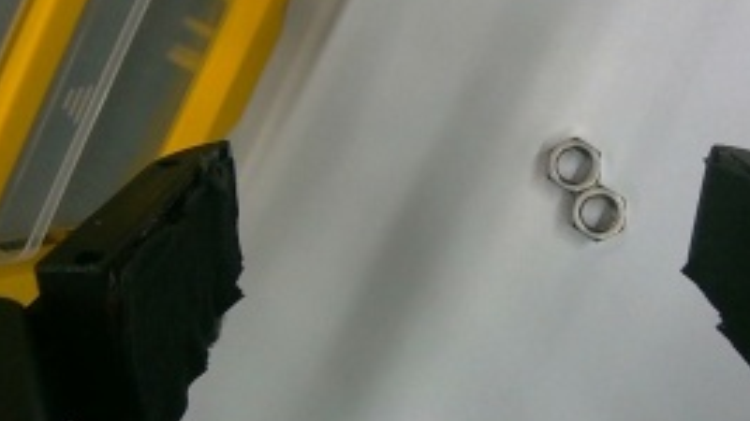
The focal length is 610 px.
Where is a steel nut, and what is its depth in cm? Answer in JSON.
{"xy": [577, 178], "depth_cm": 25.6}
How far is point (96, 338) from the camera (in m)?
0.066
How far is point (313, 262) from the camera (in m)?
0.274
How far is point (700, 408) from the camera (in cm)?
24.6
